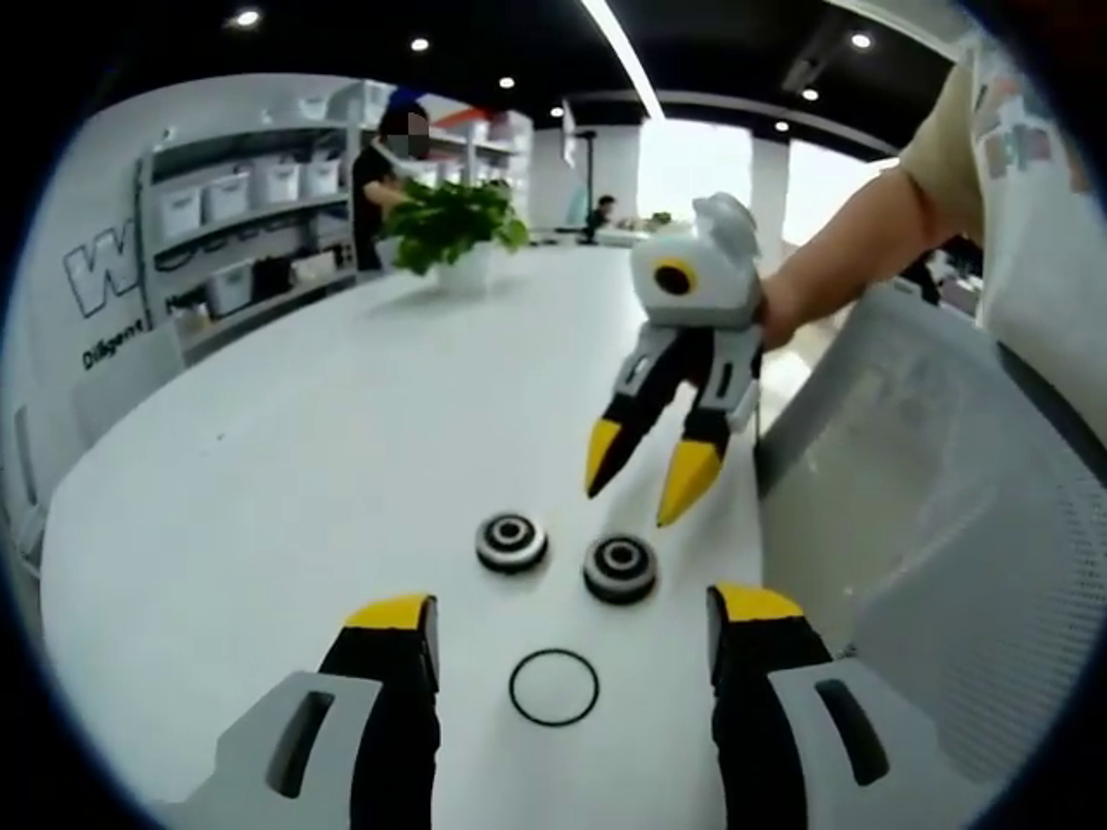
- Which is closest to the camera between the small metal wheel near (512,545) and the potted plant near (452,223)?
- the small metal wheel
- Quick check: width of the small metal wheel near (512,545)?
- 4.2 centimetres
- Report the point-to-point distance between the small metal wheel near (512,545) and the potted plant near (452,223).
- 72.6 centimetres
